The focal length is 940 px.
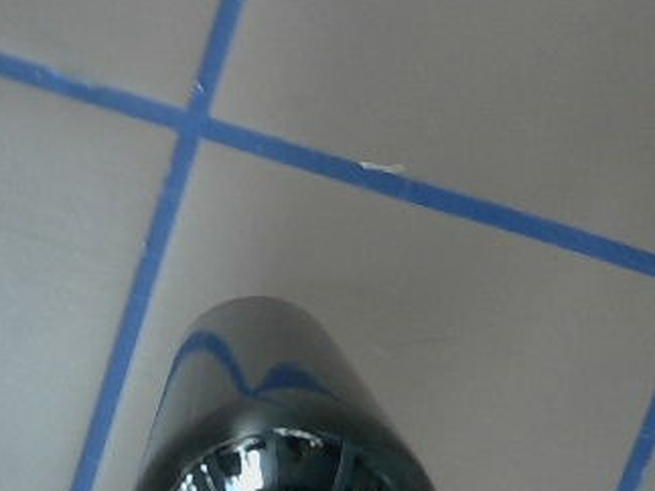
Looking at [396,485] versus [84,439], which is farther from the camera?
[84,439]

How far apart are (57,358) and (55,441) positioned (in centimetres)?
3.9

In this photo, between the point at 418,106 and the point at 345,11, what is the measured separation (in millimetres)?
51

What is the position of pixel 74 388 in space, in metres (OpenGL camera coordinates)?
(-0.116, -0.065, -0.418)

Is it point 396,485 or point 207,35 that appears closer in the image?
point 396,485

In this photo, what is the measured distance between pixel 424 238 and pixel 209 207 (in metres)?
0.097

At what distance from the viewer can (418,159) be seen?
0.424 metres

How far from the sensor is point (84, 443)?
1.376 feet

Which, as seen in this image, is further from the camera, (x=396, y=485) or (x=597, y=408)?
(x=597, y=408)

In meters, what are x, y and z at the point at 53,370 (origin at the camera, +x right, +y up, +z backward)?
(-0.125, -0.057, -0.417)

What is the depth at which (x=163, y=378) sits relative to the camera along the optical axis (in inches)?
16.57

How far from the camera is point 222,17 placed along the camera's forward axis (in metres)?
0.414

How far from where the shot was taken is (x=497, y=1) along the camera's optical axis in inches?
16.63

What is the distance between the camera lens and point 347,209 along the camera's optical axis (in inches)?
16.64

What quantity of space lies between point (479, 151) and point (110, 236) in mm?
167

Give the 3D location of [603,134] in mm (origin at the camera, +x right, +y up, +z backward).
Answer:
(119, 47, -429)

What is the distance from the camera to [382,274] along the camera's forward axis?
1.395 ft

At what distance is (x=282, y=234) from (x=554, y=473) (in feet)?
0.549

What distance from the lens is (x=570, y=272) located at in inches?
17.00

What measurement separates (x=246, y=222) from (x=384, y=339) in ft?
0.269

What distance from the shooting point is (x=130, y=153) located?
41.4 centimetres
